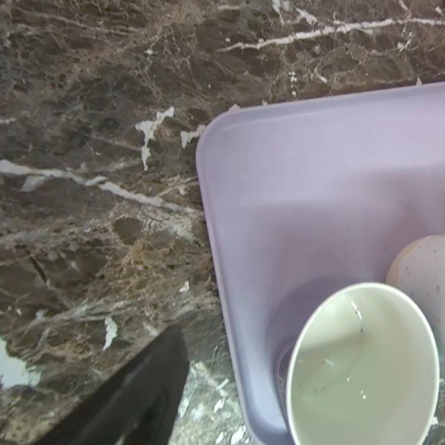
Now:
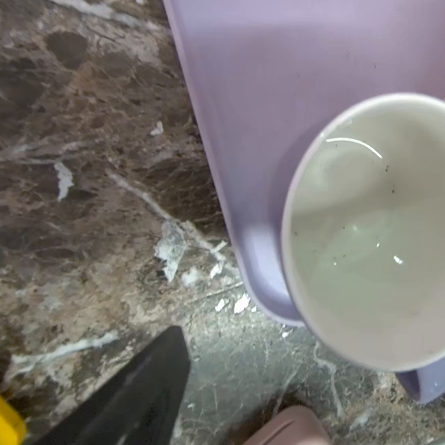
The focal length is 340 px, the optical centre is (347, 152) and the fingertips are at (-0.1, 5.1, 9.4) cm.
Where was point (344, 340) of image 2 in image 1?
out of view
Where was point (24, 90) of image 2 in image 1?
[92, 263]
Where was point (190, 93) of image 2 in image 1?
[214, 257]
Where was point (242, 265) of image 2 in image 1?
[242, 399]
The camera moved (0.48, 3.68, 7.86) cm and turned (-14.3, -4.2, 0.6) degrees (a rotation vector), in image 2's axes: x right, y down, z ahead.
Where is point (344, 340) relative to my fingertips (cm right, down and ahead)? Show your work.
Match in image 1: out of view, so can't triangulate
Depth by eye ≈ 11.0 cm
Right of the camera ≈ -0.1 cm
Down from the camera ≈ 5.7 cm
From the fingertips = (right, down, depth) − fingertips = (-0.1, 5.7, 11.0) − (-0.1, 5.1, 9.4) = (0.0, 0.6, 1.6) cm
If I closed now, would that point be between the fingertips? maybe
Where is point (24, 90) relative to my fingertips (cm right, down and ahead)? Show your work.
Match in image 1: (92, 263)
Lens distortion: small
With the camera's turn undone = (92, 263) rotated by (14.3, 4.2, -0.6) degrees = (140, 174)
Parallax in x = 140 − 24 = 116 px
Pixels from centre = 140 − 347 = -207 px
Depth = (focal length × move right − pixels from centre × move ahead) / parallax = (340 × 0.48 − (-207) × 7.86) / 116 = (163.2 − (-1627.02)) / 116 = 1790.22 / 116 = 15.4 cm
Right of the camera ≈ -14.6 cm
Down from the camera ≈ -2.6 cm
From the fingertips = (right, down, depth) − fingertips = (-14.6, -2.6, 15.4) − (-0.1, 5.1, 9.4) = (-14.5, -7.7, 6.0) cm
If I closed now, would that point be between the fingertips? no
